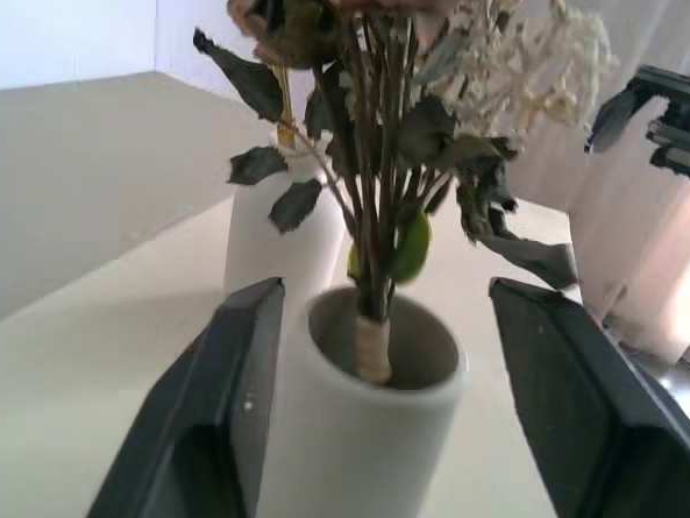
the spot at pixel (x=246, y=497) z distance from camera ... 7.0 centimeters
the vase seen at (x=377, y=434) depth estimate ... 13.5 centimeters
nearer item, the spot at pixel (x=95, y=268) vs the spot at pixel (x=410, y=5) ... the spot at pixel (x=410, y=5)
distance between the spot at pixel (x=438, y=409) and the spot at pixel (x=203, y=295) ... 25.8 centimeters
